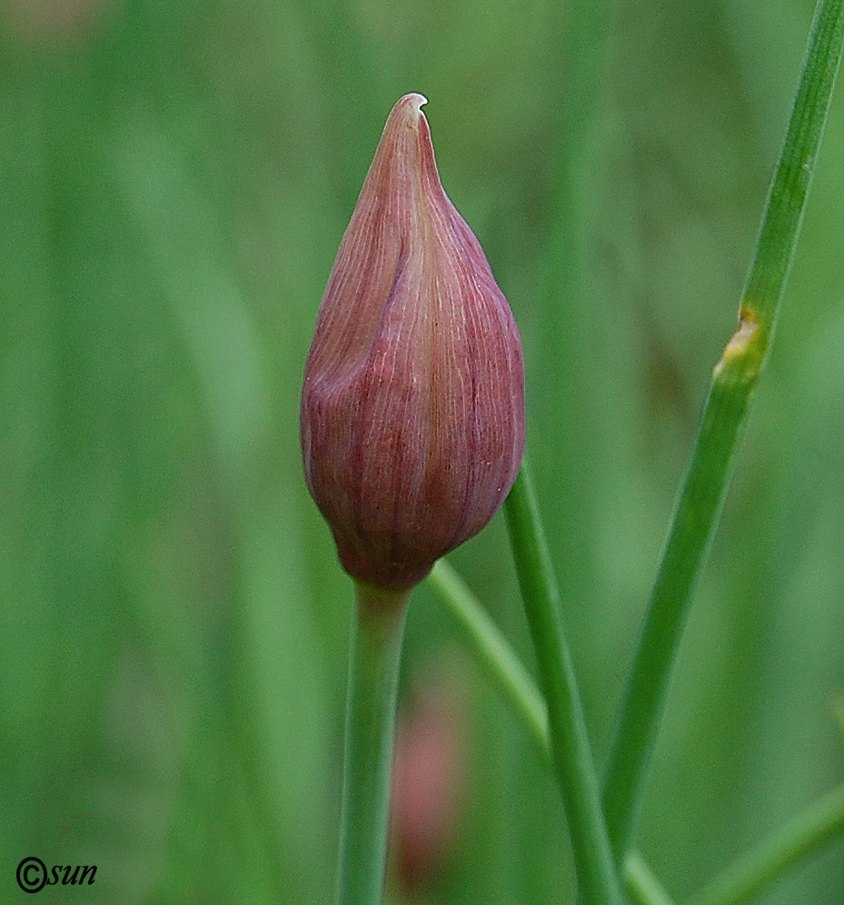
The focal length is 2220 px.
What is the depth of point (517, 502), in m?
0.102
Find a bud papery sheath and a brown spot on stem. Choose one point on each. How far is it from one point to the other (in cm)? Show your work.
Bud papery sheath: at (410, 374), depth ≈ 9.5 cm
Brown spot on stem: at (739, 338), depth ≈ 10.5 cm
Gap across the image ≈ 1.6 cm
Depth gap = 10.5 - 9.5 = 1.0 cm
Straight-line distance = √(gap across the image² + depth gap²) = √(1.6² + 1.0²) = 1.9 cm
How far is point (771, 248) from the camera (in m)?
0.102
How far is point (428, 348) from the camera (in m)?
0.095
